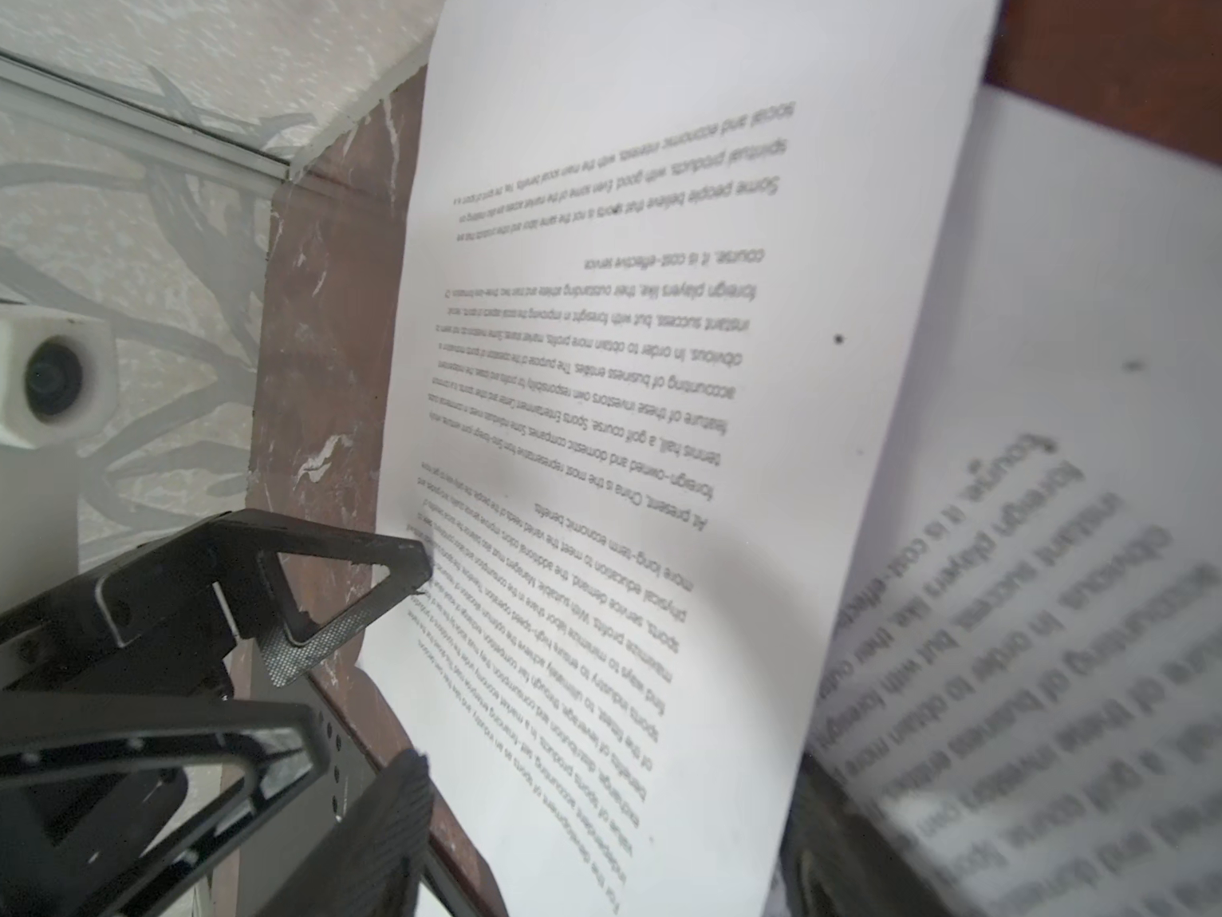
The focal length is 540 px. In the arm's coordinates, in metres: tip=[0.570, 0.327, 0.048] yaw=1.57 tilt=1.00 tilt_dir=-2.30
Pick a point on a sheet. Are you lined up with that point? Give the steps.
Sheet: at (1096, 716)
Spot straight below the gripper: (695, 734)
Offset right in the image ≈ 0.064 m
Offset up in the image ≈ 0.017 m
Image right, in the arm's axes = (cos(yaw), sin(yaw)) = (cos(1.57), sin(1.57)) = (0.001, 1.000)
Image up, in the arm's axes = (-sin(yaw), cos(yaw)) = (-1.000, 0.001)
Move = offset right × image right + offset up × image up = 0.064 × (0.001, 1.000) + 0.017 × (-1.000, 0.001) = (-0.017, 0.064) m
New position = tip + move = (0.570, 0.327) + (-0.017, 0.064) = (0.553, 0.391) m
Distance to move = √((-0.017)² + 0.064²) = 0.066 m
Lined up (within 0.02 m)? 0.066 ≥ 0.02, so no
